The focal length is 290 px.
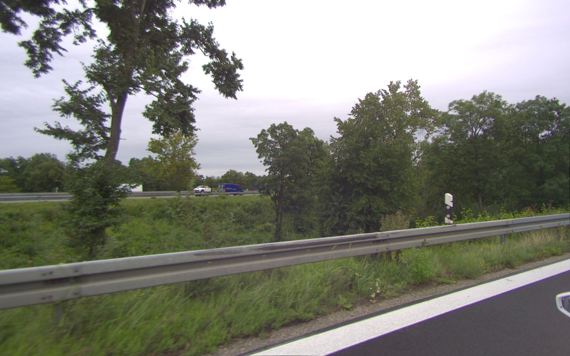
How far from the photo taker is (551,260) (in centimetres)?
554

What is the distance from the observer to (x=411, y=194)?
19497 mm

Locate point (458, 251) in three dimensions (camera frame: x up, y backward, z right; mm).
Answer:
(-1112, -4759, 2790)

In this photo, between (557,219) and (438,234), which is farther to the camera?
(557,219)

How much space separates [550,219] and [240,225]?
34923 millimetres

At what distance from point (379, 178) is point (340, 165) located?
300 centimetres

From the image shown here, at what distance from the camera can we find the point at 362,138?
21.1 m

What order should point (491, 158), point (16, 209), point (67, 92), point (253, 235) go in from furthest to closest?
1. point (253, 235)
2. point (491, 158)
3. point (16, 209)
4. point (67, 92)

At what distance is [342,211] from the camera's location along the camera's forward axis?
68.0 ft

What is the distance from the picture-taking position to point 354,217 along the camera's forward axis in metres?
20.1

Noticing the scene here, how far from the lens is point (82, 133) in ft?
27.6

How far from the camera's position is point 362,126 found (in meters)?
20.3

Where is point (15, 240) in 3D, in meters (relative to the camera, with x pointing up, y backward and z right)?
(-4.61, -23.21, -21.57)

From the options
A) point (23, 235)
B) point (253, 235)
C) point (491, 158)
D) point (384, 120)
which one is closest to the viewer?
point (384, 120)

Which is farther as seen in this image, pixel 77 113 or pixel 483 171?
pixel 483 171

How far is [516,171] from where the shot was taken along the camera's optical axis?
118 feet

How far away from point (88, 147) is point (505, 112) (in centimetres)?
4118

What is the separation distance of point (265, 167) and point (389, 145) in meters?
19.3

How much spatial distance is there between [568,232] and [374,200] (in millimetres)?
12617

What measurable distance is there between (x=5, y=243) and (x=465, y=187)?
144 feet

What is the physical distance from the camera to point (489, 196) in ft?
191

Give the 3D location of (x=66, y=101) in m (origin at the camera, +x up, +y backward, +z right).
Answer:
(2.15, -8.30, -6.26)
